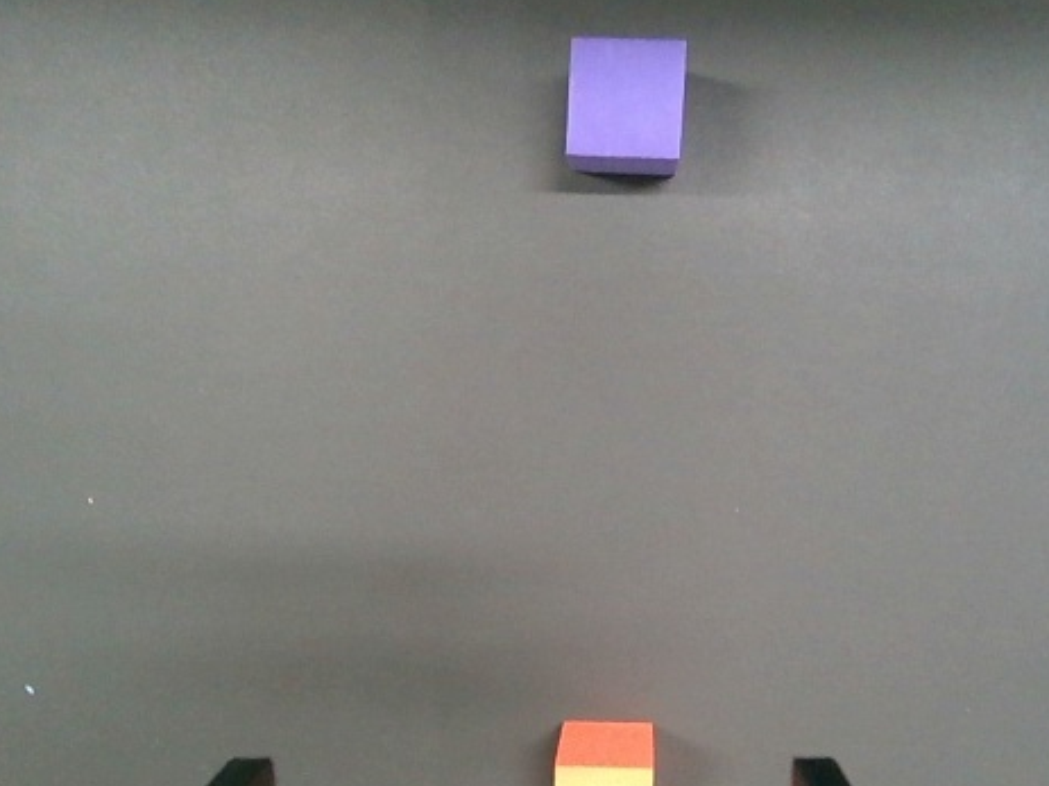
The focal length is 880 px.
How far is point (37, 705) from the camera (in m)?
0.619
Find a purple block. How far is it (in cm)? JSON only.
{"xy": [626, 80], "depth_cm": 45.8}
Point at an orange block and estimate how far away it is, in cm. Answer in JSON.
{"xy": [606, 757], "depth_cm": 55.0}
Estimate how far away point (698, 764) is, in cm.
59.3
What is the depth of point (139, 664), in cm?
60.8
